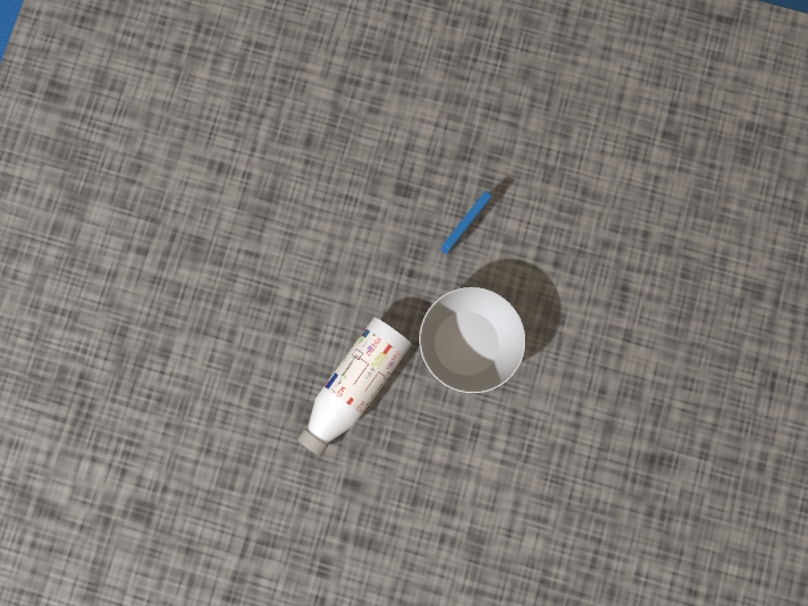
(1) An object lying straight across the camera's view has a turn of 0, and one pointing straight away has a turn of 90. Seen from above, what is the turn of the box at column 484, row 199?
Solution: Roughly 52°
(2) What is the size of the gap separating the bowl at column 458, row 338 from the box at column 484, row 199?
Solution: Roughly 4.8 centimeters
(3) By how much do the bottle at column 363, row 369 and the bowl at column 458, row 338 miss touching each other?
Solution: Roughly 1.1 centimeters
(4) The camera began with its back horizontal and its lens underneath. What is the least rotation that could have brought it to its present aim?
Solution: Roughly 7°
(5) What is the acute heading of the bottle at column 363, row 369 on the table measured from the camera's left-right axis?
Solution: Roughly 55°
